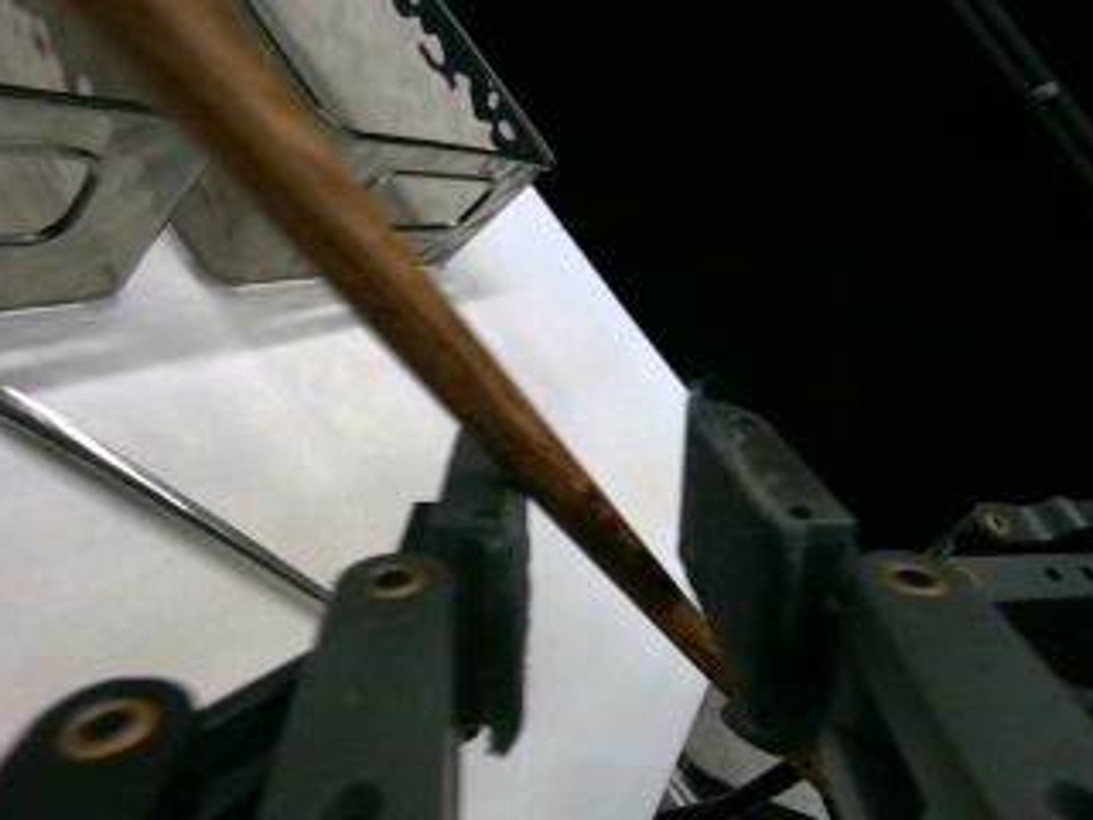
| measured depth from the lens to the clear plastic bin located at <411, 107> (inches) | 14.5 |
